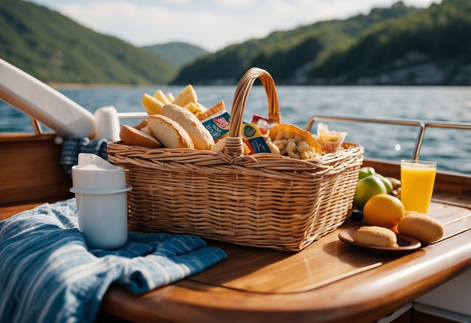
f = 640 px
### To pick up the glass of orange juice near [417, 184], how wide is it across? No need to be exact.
0.07 m

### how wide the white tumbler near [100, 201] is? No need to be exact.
0.08 m

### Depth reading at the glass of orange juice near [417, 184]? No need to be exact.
1.29 m

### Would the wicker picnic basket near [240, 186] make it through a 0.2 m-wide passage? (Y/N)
N

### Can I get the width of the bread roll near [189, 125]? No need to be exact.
0.08 m

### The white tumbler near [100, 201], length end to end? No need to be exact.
0.16 m

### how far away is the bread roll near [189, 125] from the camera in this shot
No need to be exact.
1.16 m

